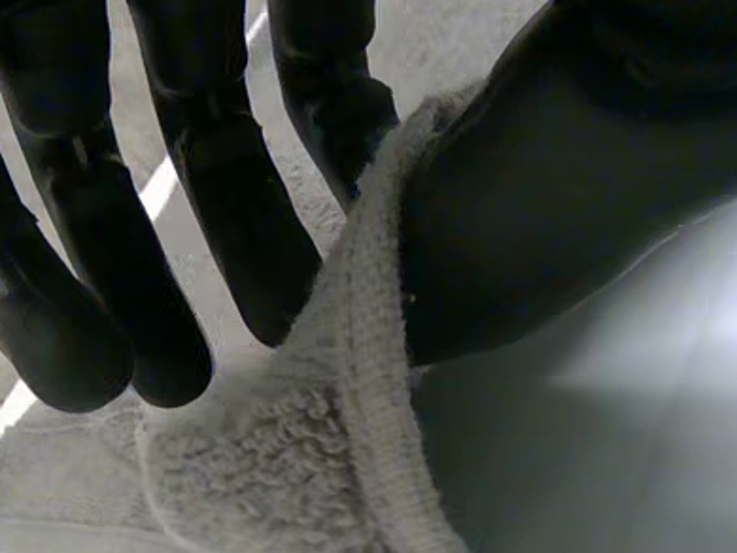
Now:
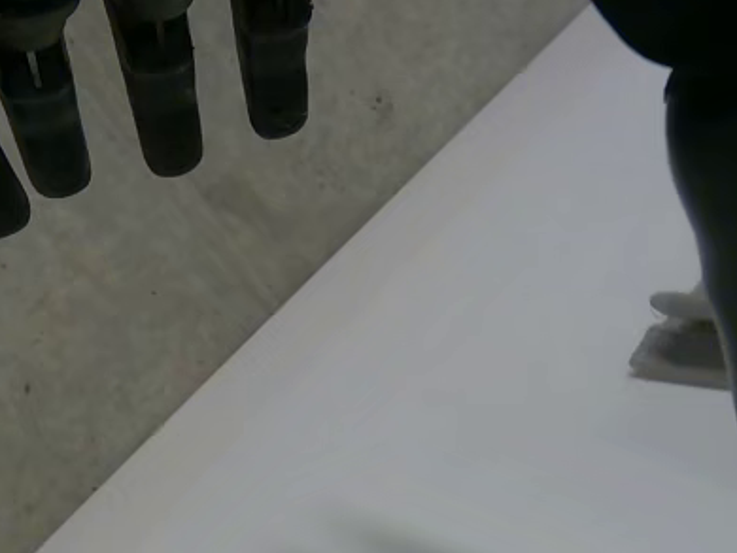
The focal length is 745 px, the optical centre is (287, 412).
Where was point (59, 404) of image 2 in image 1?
out of view
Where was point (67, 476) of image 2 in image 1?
out of view
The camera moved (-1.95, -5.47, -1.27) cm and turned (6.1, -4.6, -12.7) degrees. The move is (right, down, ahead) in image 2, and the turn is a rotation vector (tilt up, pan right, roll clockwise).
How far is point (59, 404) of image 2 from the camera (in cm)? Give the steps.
Match in image 1: out of view, so can't triangulate
Estimated depth ≈ 60.3 cm
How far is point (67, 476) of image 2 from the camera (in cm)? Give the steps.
Match in image 1: out of view, so can't triangulate
Estimated depth ≈ 61.1 cm
